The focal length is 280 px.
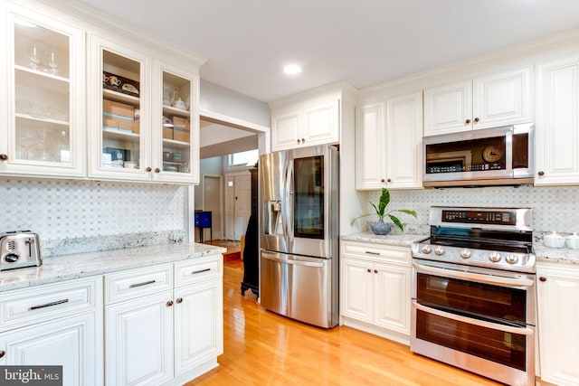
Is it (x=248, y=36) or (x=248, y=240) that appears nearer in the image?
(x=248, y=36)

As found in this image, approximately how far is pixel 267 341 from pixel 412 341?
1247 millimetres

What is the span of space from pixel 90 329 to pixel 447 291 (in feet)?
7.86

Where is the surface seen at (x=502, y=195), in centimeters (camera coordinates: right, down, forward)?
(190, 2, 250)

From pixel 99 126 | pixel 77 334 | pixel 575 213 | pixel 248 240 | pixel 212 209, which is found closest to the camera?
pixel 77 334

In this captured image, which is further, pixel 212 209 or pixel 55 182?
pixel 212 209

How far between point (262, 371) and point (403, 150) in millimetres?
2317

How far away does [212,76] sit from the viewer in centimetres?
275

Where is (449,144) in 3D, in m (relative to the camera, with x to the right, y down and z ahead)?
(1.43, -0.44, 2.52)

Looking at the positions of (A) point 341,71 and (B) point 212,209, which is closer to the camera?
(A) point 341,71

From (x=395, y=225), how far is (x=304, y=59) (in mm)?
1943

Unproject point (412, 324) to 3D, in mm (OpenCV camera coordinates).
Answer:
(1030, 1094, 2342)

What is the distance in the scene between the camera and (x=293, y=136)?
3.28 m

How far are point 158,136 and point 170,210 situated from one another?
27.8 inches

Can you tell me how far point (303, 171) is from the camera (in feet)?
9.56

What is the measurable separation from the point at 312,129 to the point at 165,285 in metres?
2.12

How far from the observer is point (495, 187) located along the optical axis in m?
2.53

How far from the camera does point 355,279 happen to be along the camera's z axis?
277 centimetres

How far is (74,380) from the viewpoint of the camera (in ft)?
4.82

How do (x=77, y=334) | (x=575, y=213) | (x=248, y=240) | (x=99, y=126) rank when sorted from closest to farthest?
1. (x=77, y=334)
2. (x=99, y=126)
3. (x=575, y=213)
4. (x=248, y=240)

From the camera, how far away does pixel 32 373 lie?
1.35 m

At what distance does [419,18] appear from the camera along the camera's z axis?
1.87 metres

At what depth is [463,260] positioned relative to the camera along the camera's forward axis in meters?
2.10
